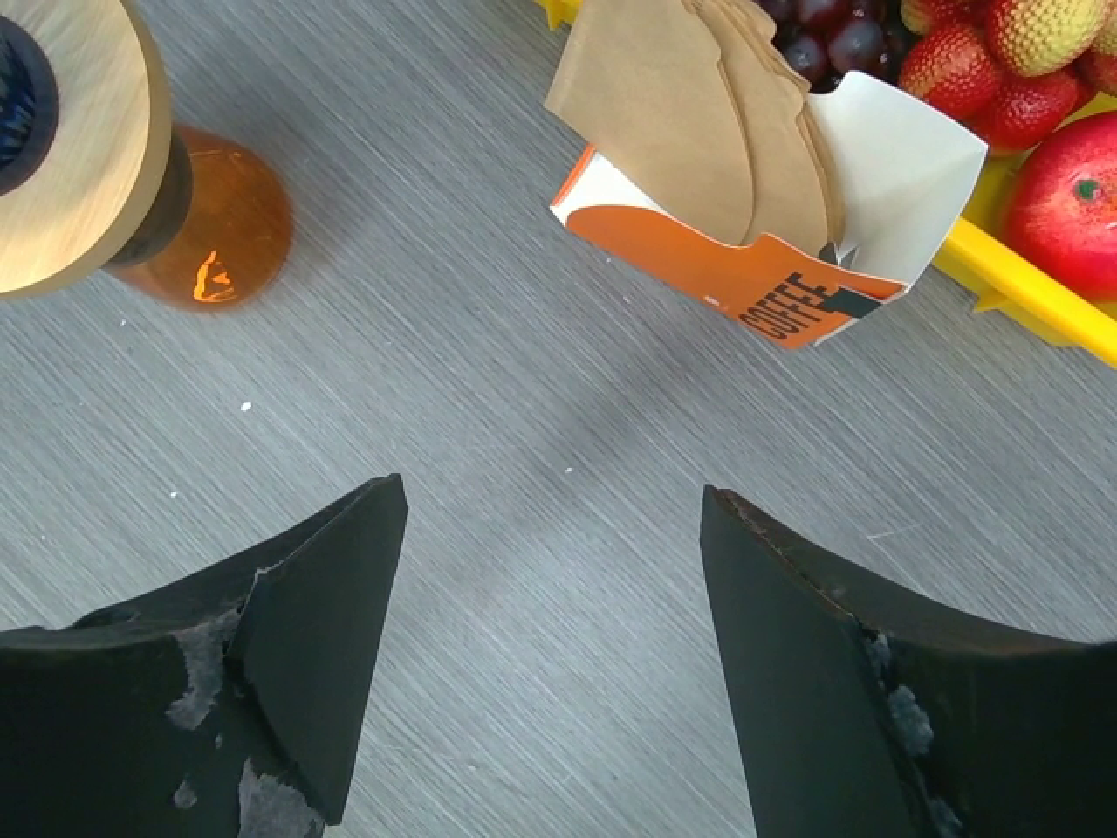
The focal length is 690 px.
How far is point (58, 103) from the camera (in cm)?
21.4
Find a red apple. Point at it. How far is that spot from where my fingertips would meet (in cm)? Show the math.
Where the fingertips would meet: pixel (548, 501), depth ≈ 14.9 cm
Red apple: pixel (1060, 219), depth ≈ 27.4 cm
Forward = object depth - fingertip depth = 27.4 - 14.9 = 12.5 cm
Right of the fingertips ≈ 20.5 cm
Down from the fingertips ≈ -9.9 cm
Straight-line distance = √(forward² + right² + down²) = √(12.5² + 20.5² + (-9.9)²) = 26.0 cm
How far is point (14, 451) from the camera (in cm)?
36.7
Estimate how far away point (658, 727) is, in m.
0.352
